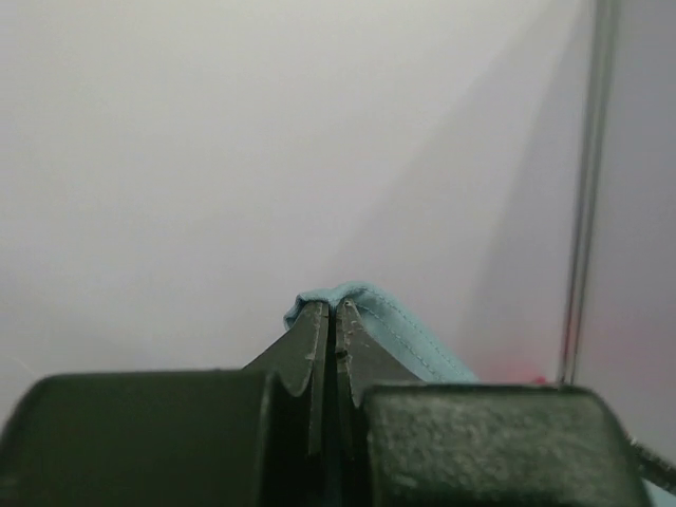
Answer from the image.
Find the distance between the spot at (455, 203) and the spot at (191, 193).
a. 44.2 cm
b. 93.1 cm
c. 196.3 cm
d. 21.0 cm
a

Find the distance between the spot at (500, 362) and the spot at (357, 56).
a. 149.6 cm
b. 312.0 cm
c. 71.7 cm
c

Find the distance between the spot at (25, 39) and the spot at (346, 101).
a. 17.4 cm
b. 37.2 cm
b

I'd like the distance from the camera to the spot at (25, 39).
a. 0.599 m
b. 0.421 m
b

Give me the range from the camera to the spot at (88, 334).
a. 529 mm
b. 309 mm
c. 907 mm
a

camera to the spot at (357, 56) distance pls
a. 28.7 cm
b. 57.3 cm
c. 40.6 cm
b

